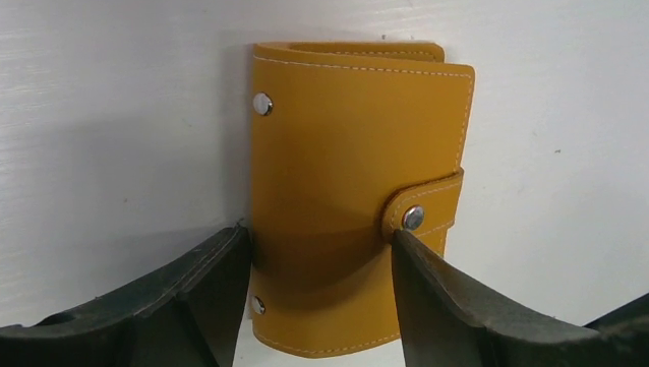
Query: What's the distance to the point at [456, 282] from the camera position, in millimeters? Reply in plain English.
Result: The point at [456, 282] sits 94 mm from the camera.
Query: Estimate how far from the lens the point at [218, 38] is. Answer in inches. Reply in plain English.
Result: In this image, the depth of the point at [218, 38] is roughly 5 in.
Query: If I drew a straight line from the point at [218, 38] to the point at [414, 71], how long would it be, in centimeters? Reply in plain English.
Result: The 3D distance between the point at [218, 38] and the point at [414, 71] comes to 6 cm.
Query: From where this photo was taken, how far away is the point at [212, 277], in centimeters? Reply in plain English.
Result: The point at [212, 277] has a depth from the camera of 11 cm.
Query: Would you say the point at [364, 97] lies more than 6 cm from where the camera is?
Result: yes
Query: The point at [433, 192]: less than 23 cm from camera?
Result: yes
